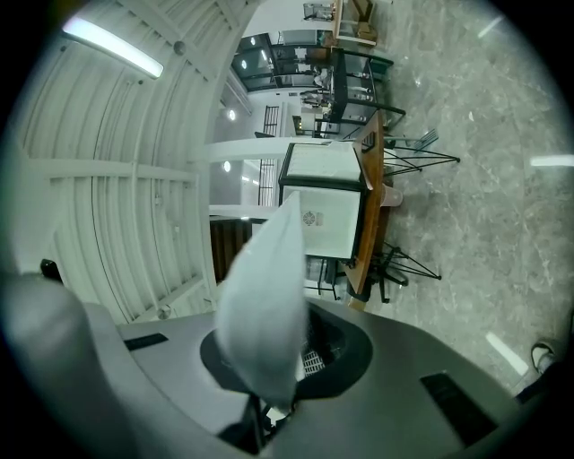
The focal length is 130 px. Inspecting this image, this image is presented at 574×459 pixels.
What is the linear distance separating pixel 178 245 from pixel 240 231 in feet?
3.907

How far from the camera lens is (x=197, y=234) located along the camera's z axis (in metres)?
1.844

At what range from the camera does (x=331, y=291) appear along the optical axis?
8.560 feet

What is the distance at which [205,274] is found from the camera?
1977 mm

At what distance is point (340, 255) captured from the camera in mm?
748

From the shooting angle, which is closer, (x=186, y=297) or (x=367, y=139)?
(x=367, y=139)

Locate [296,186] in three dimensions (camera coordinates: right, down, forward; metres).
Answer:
(0.044, -0.223, 0.711)

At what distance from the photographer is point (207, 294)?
2.067 metres

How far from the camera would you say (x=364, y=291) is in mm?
1113

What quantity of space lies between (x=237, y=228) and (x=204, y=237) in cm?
76.2

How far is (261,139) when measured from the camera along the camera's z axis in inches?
58.92

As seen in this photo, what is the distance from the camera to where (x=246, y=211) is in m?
2.185

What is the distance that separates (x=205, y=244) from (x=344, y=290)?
255.2 centimetres

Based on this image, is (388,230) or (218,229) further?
(218,229)

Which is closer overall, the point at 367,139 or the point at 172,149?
the point at 367,139

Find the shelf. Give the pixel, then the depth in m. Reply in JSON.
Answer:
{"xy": [332, 222], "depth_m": 0.906}

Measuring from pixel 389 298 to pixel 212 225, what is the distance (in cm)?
284.4

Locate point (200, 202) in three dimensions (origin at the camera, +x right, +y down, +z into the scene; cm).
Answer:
(-130.1, -38.7, 178.6)
